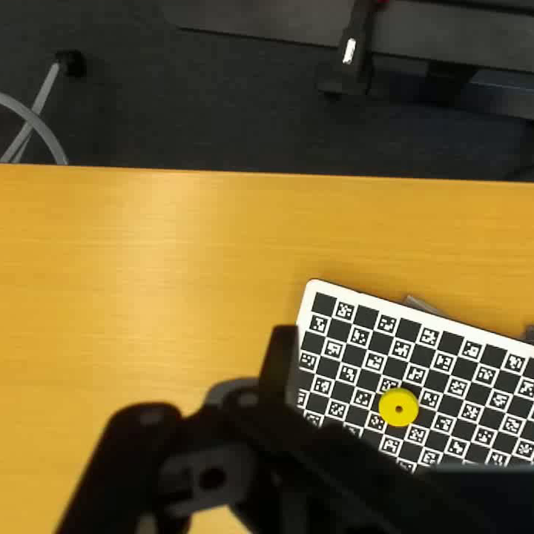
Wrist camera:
The true width of the round yellow block is 3.8 cm.
The distance between the lens and the counter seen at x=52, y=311 is 55.3 cm.
Seen from the camera, the checkered board lies at a depth of 50.4 cm.
The checkered board seen at x=497, y=402 lies at a distance from the round yellow block seen at x=397, y=406 of about 9.2 cm.
